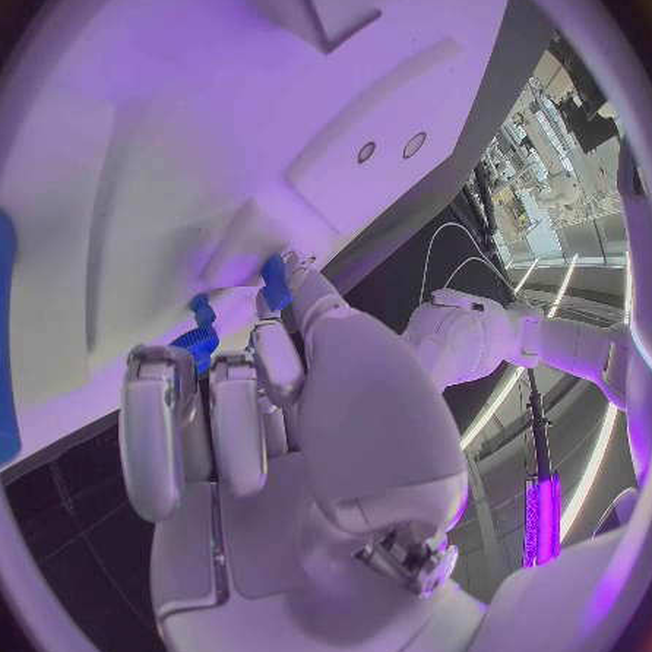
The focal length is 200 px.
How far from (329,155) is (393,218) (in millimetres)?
221

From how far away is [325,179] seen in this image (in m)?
0.096

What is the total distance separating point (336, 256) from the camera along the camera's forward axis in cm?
25.2

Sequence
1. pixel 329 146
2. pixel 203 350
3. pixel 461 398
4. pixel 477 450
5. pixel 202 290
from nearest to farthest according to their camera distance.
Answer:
pixel 329 146, pixel 202 290, pixel 203 350, pixel 461 398, pixel 477 450

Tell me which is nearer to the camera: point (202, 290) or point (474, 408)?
point (202, 290)

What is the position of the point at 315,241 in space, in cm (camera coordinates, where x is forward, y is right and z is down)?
(16.1, -0.9, -5.7)

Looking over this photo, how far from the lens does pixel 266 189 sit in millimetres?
84

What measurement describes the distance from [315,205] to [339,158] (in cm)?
2.9

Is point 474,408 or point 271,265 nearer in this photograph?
point 271,265

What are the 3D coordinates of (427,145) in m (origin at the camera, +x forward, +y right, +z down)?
(0.124, 0.083, -0.118)

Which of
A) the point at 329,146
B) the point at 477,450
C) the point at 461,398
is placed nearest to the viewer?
the point at 329,146

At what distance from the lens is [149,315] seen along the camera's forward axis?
0.087 metres

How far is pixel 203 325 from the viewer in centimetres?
11.6

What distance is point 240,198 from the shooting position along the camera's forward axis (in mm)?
77

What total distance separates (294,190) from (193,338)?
0.394ft

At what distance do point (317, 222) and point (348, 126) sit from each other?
0.071 m

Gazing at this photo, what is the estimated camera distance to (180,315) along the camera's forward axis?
11.3 cm

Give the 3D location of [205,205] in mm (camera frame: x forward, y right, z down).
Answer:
(66, -49, -40)

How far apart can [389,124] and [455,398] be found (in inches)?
52.31

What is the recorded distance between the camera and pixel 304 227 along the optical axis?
0.133 m

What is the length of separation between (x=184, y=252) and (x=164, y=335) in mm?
71

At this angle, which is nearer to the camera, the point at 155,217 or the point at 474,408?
the point at 155,217

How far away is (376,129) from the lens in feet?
0.268
